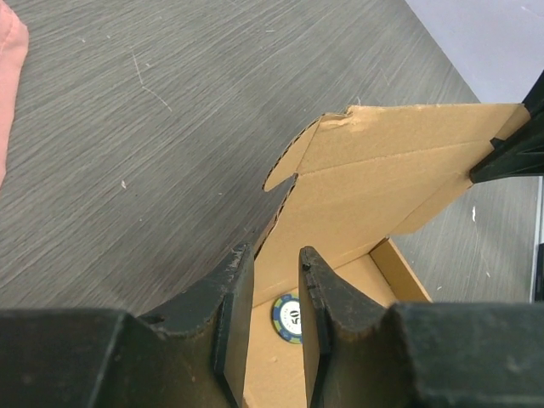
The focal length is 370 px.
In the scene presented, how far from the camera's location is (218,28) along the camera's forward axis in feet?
1.213

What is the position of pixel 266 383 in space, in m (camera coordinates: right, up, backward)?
(-0.004, -0.132, -0.269)

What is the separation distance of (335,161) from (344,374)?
118 millimetres

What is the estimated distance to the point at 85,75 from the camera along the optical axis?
0.276 meters

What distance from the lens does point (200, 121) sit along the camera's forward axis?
319 mm

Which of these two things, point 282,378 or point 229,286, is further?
point 282,378

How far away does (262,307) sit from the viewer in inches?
11.39

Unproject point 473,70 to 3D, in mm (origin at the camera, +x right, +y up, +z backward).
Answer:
(385, 255, -691)

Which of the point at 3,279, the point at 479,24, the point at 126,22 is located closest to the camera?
the point at 3,279

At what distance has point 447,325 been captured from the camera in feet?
0.106

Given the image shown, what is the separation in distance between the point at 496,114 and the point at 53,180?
0.280 metres

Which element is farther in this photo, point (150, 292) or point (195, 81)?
point (195, 81)

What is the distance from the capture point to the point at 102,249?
0.241 metres

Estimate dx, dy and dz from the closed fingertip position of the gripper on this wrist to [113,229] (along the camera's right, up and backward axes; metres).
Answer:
(-0.108, 0.001, -0.100)

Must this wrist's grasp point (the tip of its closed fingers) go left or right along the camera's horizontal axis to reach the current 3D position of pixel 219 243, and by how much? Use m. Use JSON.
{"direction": "left", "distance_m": 0.042}

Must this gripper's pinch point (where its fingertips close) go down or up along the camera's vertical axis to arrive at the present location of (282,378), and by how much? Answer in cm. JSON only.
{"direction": "down", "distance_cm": 11.4}

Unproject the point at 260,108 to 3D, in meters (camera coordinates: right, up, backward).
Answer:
(-0.011, 0.094, -0.364)

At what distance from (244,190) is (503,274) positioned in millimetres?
433

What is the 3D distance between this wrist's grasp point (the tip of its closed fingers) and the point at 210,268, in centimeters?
14.1

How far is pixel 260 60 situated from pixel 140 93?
0.145m

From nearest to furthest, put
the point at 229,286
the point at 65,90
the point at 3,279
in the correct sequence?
the point at 229,286
the point at 3,279
the point at 65,90

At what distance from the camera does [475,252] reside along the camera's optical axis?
1.647 feet

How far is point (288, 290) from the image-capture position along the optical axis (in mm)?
303

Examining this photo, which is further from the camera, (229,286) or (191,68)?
(191,68)

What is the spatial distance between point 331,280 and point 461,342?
0.068 meters

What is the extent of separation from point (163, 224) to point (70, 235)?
6.0 centimetres

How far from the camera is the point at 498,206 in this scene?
59.2cm
